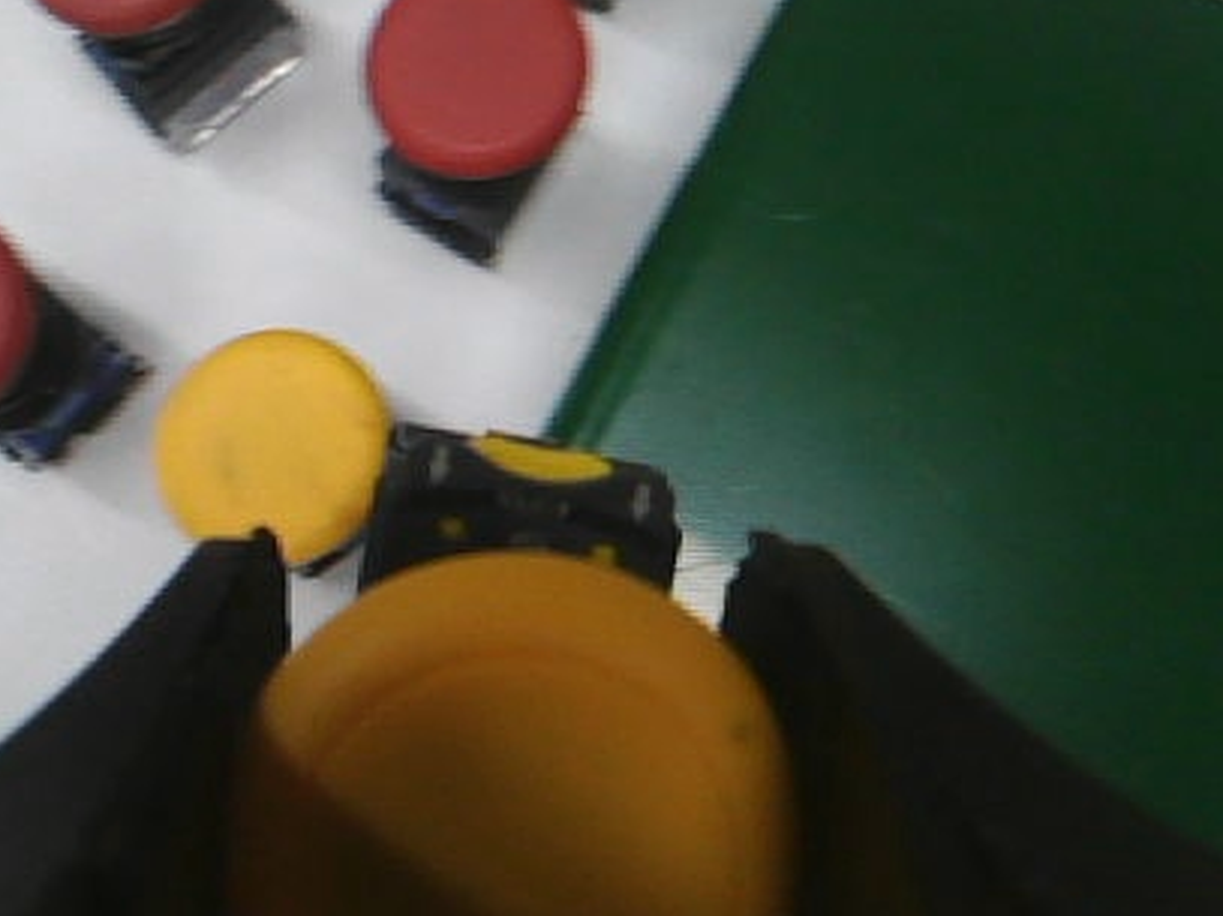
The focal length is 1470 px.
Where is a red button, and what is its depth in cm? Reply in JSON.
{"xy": [482, 55], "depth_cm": 24.3}
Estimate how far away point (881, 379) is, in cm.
24.0
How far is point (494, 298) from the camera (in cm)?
31.3
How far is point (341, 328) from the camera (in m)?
0.313
